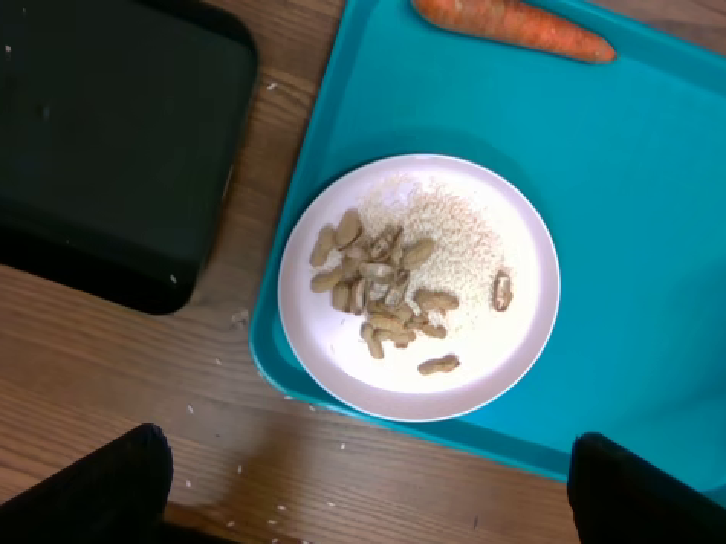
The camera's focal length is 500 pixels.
Where does the carrot sit, left or right, with respect to the gripper?
a. right b. left
a
Project the fingertip-to-white plate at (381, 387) vector onto the approach axis: how long is it?
a. 0.48 m b. 0.22 m
b
In the picture from the camera on the wrist, what's the up/down difference between the carrot and the gripper's direction line?
a. 0.08 m down b. 0.08 m up
b
Estimate how much forward motion is left before the fingertips come level with the carrot.
a. 0.52 m b. 0.25 m c. 0.12 m d. 1.08 m
b
